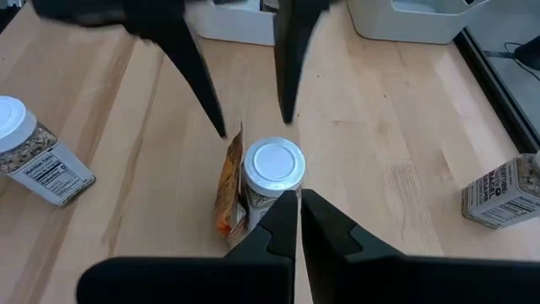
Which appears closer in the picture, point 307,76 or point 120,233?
point 120,233

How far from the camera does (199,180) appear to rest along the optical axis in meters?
0.30

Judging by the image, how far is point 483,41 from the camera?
82.48 inches

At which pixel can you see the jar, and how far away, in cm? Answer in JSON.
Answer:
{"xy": [273, 165], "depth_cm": 19.4}

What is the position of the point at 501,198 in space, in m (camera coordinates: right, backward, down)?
(0.222, -0.261, 0.043)

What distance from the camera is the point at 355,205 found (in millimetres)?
301

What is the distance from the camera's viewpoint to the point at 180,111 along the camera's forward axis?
0.34m

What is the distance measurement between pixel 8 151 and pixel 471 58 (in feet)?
1.98

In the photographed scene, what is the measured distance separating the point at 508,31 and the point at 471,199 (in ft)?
9.04

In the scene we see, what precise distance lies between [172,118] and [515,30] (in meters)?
2.99

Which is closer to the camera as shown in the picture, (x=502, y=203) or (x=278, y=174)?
(x=278, y=174)

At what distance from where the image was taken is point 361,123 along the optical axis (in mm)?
365

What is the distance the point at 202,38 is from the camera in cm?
42.5

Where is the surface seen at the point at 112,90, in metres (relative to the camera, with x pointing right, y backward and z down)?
(-0.206, -0.352, -0.082)

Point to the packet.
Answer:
(228, 196)

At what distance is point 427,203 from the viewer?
1.024 ft

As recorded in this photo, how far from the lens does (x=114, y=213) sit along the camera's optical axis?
27.0 cm

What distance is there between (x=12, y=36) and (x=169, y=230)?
14.89 inches
